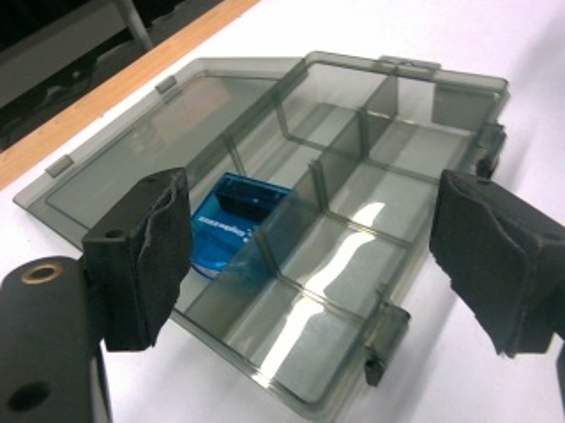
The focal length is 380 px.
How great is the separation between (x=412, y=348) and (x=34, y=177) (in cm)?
31.2

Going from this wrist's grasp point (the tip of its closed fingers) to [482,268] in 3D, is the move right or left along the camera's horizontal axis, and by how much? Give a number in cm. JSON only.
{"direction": "right", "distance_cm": 3.9}

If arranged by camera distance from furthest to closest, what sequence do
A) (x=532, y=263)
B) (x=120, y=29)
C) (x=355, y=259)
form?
(x=120, y=29)
(x=355, y=259)
(x=532, y=263)

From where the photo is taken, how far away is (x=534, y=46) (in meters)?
0.293

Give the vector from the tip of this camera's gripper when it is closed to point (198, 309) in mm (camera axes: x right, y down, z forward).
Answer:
(-41, 46, 54)

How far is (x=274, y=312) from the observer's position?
0.623ft

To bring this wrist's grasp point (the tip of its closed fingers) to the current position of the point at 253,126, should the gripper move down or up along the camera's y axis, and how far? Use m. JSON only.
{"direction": "up", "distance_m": 0.050}

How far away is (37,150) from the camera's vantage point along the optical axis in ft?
1.230

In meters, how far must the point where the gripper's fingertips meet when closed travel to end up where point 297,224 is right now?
0.099

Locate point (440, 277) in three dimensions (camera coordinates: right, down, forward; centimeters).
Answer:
(7.7, 3.2, 18.6)

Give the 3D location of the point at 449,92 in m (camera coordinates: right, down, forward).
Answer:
(0.100, -0.071, 0.228)

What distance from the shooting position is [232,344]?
18.3 centimetres

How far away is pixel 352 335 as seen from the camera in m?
0.175

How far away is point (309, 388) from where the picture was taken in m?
0.164

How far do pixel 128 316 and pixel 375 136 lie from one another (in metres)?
0.205

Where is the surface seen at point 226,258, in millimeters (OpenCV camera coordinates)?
(-28, 24, 197)

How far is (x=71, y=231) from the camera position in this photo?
257 millimetres

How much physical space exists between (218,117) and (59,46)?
1.540 meters

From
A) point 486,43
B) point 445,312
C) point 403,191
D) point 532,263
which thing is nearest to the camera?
point 532,263

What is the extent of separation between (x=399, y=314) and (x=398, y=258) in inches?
2.18

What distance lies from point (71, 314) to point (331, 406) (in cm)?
10.4

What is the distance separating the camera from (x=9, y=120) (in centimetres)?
171.2

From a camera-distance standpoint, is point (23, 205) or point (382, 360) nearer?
point (382, 360)

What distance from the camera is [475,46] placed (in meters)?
0.308

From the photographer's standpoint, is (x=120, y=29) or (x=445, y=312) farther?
(x=120, y=29)

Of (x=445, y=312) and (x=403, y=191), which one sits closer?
(x=445, y=312)

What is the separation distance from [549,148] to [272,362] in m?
0.201
